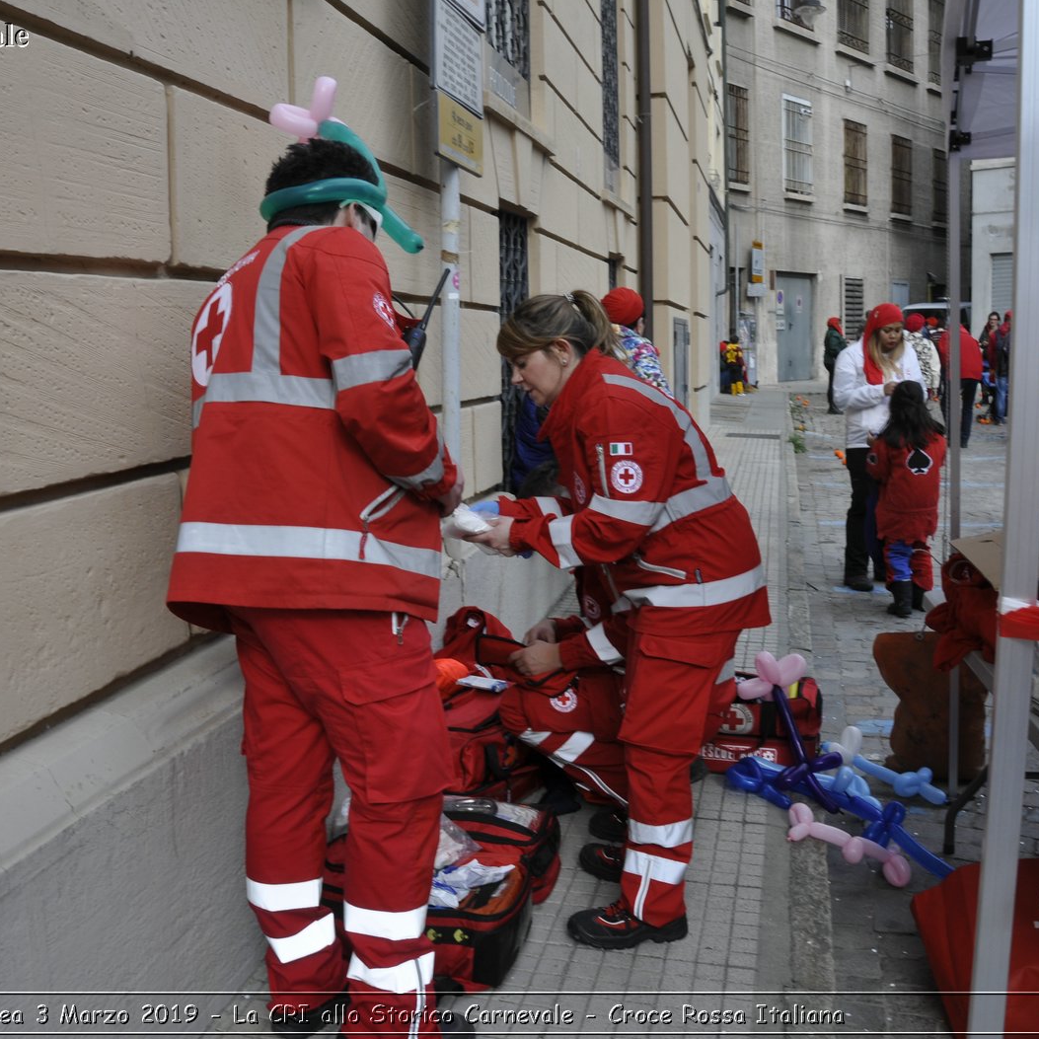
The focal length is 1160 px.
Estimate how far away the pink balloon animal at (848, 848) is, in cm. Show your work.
Endpoints: (789, 818), (910, 879)
True size ≈ 42.7 cm
Apparent size = √((910 - 789)² + (879 - 818)²) = 136 px
Depth = focal length × true size / apparent size = 1160 × 42.7 / 136 = 364.2 cm
